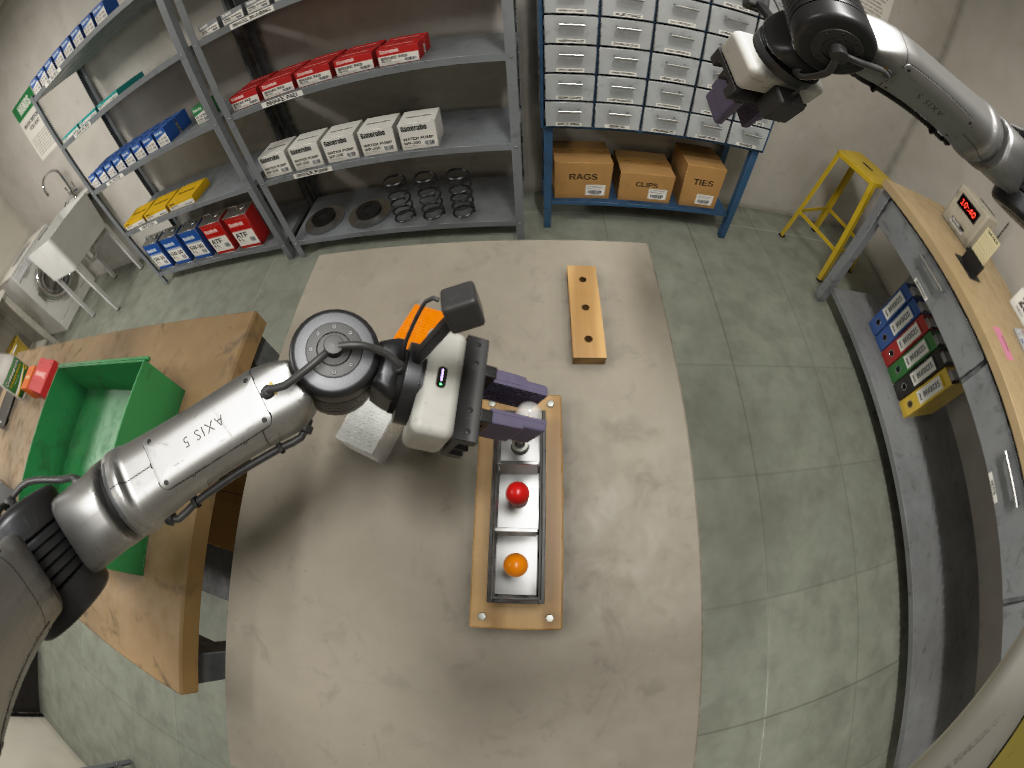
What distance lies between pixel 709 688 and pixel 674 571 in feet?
3.265

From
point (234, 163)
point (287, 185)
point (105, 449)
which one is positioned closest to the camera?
point (105, 449)

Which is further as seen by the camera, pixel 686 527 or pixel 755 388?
pixel 755 388

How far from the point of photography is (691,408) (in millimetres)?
1342

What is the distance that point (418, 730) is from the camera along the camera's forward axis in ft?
1.053

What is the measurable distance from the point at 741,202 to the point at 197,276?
3.382 metres

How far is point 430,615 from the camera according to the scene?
39.0 cm

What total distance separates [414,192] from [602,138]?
3.261ft

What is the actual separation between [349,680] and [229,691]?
208mm

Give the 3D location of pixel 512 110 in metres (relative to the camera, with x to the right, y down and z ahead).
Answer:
(0.002, -0.988, 1.192)

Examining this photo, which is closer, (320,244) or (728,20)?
(728,20)

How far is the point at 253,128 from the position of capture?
4.836 feet

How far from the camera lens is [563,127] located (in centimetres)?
131.7

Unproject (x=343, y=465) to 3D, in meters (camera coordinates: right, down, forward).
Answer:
(-0.221, 0.107, 0.480)

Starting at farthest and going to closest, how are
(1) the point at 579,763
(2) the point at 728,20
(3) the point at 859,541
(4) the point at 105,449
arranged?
(3) the point at 859,541, (2) the point at 728,20, (4) the point at 105,449, (1) the point at 579,763

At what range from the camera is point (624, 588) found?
0.394 meters

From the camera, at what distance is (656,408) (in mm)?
495

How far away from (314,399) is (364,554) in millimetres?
245

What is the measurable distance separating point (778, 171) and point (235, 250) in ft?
10.152

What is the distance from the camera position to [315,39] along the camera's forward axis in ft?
3.677

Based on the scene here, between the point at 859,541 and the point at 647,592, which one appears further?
the point at 859,541

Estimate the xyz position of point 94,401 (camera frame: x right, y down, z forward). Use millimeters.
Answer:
(-854, 36, 482)

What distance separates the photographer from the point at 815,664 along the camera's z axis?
845 millimetres
